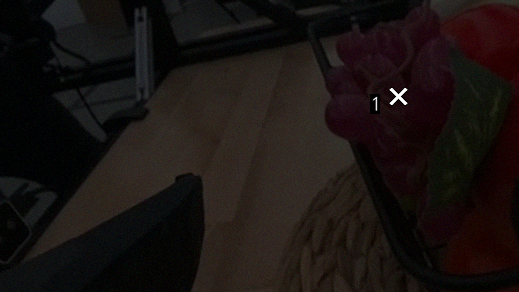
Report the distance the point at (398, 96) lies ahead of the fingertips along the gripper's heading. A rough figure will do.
About 73 mm.
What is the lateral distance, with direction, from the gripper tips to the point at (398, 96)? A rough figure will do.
18 mm to the right.
